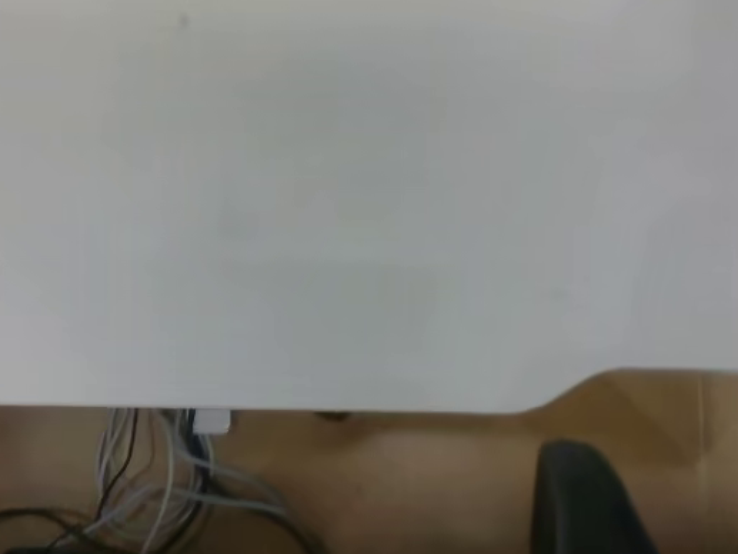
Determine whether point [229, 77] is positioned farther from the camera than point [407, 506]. no
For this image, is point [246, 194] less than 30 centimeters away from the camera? no
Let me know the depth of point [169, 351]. 45.4 centimeters
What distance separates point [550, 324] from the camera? 46.0 centimeters
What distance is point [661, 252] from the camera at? 46.9 centimeters
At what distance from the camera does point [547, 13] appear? 49.4 centimeters
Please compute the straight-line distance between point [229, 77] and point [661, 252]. 25.1 centimeters
